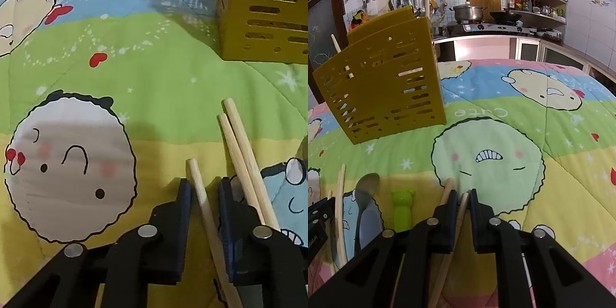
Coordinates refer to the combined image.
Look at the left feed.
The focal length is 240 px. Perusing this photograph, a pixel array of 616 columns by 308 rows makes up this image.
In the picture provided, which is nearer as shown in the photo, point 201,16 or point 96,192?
point 96,192

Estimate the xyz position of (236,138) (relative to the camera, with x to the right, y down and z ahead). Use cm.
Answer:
(4.5, -0.8, 12.7)

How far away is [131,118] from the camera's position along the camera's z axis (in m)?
0.143

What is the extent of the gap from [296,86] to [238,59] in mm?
45

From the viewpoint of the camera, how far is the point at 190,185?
4.63 inches

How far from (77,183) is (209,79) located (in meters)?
0.103

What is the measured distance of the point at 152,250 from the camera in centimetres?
7.4

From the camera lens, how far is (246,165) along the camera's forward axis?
0.388ft

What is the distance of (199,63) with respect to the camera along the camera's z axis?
0.153 meters

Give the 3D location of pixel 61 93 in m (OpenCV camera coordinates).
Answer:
(-0.068, -0.040, 0.160)

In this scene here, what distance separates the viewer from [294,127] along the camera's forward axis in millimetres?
123

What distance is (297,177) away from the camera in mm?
112

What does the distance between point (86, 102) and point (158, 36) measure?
75mm

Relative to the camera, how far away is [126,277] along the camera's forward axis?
0.195ft

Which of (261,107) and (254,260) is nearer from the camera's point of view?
(254,260)

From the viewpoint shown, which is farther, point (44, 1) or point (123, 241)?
point (44, 1)

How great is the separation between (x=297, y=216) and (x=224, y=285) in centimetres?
5.1
